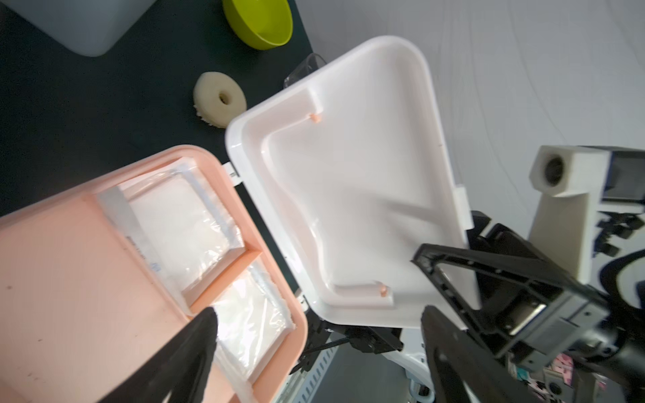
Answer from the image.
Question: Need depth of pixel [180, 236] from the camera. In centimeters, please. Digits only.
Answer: 22.0

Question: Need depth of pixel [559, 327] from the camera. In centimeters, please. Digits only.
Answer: 13.4

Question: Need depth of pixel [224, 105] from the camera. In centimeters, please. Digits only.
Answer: 30.0

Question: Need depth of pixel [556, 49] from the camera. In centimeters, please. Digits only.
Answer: 32.7

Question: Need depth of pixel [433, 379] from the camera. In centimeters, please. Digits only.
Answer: 8.7

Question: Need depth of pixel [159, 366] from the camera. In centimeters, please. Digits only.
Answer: 6.5

